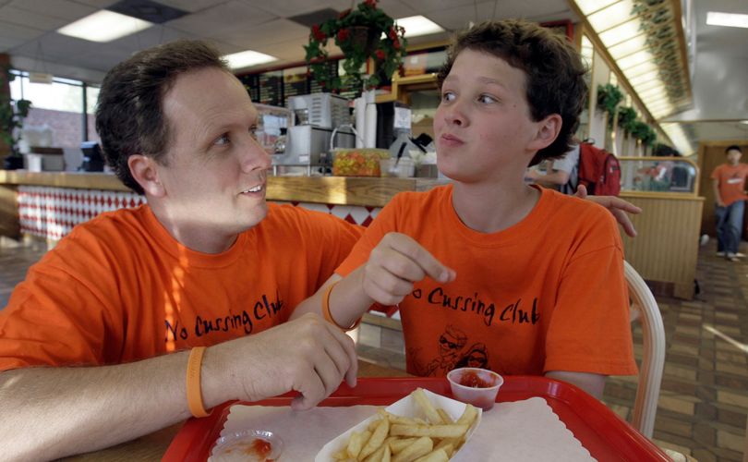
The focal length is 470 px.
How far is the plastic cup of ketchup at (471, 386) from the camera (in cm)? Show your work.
Opposite edges: (446, 374), (497, 395)
Actual span: about 9.8 cm
Span in pixels = sqrt((497 - 446)^2 + (395 - 374)^2) = 55 px
Distance = focal length * actual span / span in pixels = 470 * 9.8 / 55 = 83.7 cm
